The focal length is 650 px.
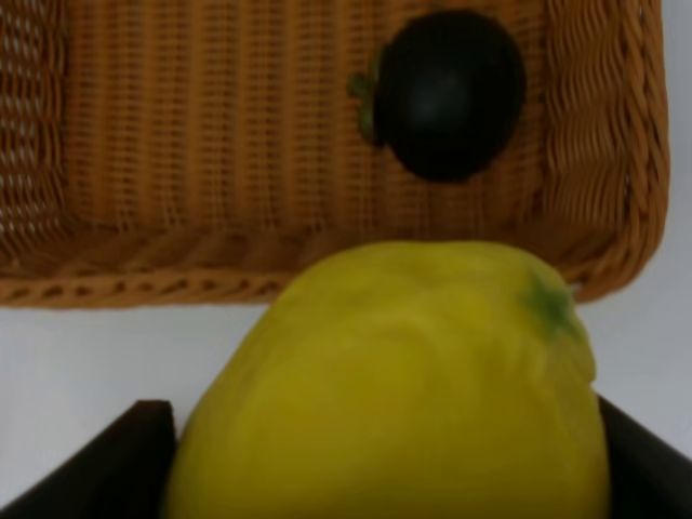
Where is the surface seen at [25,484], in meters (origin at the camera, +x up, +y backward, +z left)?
(-0.030, -0.088, 0.043)

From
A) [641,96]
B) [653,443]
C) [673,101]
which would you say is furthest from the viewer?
[673,101]

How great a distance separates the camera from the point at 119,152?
332 millimetres

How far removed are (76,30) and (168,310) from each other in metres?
0.15

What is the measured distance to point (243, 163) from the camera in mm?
324

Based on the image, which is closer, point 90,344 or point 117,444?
point 117,444

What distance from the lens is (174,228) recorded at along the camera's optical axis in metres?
0.33

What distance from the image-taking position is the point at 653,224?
0.24 metres

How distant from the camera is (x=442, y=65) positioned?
0.27 meters

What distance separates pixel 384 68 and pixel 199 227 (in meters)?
0.12

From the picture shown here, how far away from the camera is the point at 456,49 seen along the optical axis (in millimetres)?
271

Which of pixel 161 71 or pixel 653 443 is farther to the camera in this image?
pixel 161 71

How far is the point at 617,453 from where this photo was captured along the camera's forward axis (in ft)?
0.37

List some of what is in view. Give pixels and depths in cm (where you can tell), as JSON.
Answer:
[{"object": "black fruit", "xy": [449, 91], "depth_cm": 27.0}, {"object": "lemon", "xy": [389, 378]}]

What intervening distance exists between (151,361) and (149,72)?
0.14 meters

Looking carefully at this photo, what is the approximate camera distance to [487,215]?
1.020 ft

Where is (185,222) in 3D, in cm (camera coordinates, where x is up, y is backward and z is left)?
(2.1, -32.7, 8.1)

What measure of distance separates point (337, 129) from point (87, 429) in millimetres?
237
